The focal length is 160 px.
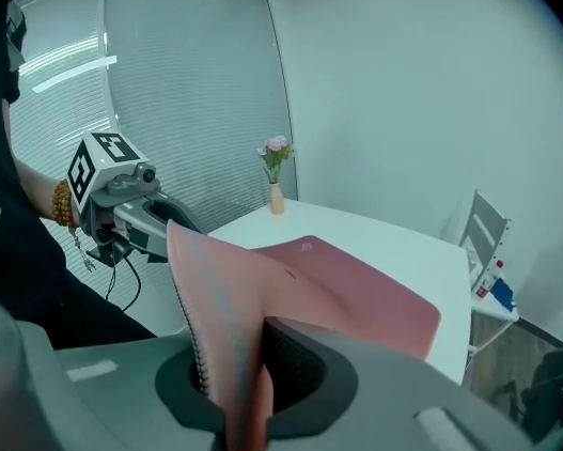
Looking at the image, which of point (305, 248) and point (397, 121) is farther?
point (397, 121)

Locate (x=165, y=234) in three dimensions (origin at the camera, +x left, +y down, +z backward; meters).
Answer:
(0.112, 0.007, -0.134)

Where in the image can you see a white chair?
(480,237)

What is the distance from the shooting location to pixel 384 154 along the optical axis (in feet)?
3.16

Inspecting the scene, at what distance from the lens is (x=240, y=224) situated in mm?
642

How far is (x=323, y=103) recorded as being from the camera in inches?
40.42

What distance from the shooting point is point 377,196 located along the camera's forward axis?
1087 millimetres

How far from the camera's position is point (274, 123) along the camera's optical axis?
1.09 meters

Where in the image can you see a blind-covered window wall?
(139, 89)

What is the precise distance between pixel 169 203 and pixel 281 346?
20.6 centimetres

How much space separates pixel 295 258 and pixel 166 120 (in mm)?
901

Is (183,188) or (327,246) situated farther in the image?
(183,188)

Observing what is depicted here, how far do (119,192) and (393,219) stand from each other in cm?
138.7

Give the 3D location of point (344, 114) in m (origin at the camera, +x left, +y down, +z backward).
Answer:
(-0.444, -0.768, -0.994)

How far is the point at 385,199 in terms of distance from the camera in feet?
3.50

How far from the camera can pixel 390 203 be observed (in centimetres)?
105.9

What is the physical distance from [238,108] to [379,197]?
43.75 inches

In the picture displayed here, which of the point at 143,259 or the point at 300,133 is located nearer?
the point at 143,259

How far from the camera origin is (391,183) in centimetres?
100.8
